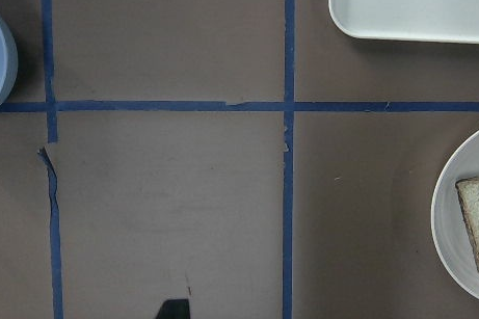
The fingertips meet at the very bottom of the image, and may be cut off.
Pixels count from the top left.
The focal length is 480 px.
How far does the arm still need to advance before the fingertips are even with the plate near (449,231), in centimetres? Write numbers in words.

thirty-three centimetres

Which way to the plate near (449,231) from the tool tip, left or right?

right

